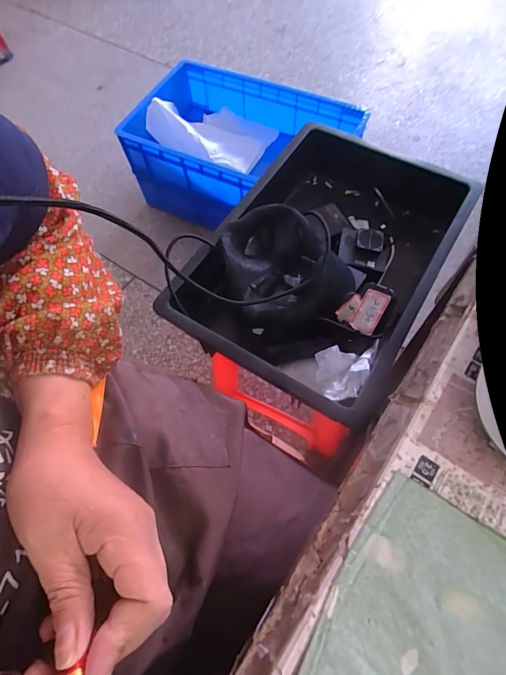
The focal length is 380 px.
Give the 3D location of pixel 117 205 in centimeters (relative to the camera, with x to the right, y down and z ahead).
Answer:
(-51.1, -49.7, 141.0)

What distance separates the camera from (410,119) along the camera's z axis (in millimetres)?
1568

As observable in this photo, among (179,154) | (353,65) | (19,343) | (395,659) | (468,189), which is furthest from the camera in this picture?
(353,65)

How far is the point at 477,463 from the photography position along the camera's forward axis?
0.24 m

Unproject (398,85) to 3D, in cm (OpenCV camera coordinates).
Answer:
(65.2, -113.0, 168.5)

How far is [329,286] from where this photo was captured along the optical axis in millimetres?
531

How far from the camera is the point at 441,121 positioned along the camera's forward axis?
1550mm

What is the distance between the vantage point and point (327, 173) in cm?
71.1

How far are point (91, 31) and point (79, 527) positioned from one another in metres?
2.63

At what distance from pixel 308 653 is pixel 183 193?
4.135 ft

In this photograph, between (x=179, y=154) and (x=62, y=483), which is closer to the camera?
(x=62, y=483)

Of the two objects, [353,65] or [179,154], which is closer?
[179,154]

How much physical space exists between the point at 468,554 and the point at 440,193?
574 millimetres

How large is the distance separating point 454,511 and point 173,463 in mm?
223

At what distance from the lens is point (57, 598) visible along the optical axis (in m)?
0.20

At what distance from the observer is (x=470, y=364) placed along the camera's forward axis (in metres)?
0.27

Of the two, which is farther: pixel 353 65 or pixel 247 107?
pixel 353 65

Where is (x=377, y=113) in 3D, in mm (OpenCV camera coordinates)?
(540, -968, 1625)

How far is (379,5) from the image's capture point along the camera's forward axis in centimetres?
200.6

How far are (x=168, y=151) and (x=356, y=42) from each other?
1378 mm

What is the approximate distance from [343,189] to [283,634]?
68.5 cm

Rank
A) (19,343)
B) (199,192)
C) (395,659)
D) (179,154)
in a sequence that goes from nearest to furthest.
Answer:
(395,659) → (19,343) → (179,154) → (199,192)

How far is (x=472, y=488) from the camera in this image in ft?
0.78
